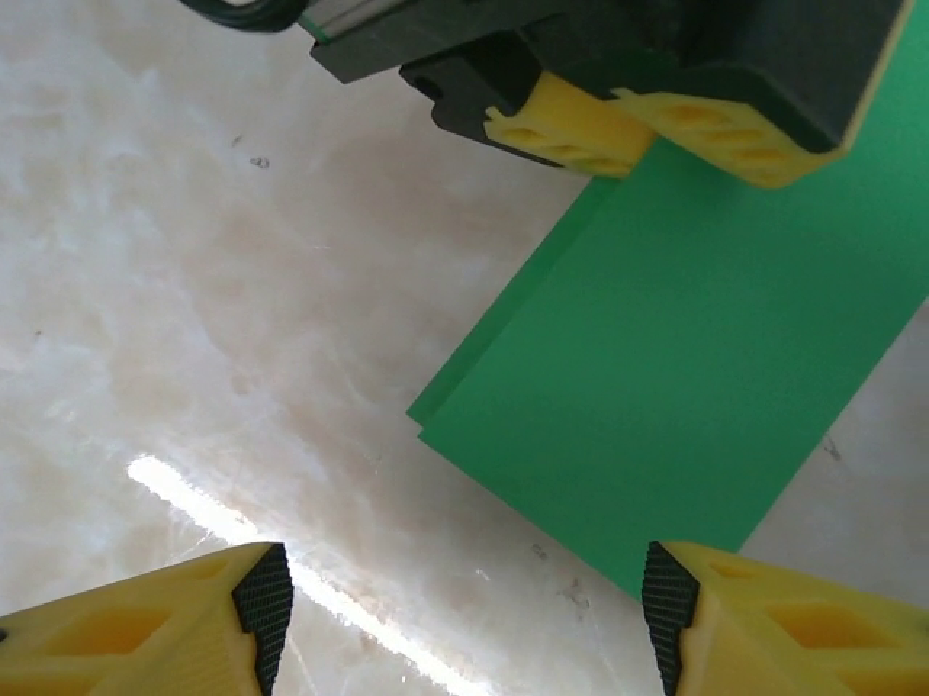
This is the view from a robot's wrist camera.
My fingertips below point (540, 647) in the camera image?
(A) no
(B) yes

(A)

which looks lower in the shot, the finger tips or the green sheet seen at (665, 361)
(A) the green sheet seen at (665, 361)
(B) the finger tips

(B)

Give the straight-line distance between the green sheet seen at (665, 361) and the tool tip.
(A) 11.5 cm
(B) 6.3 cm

(B)

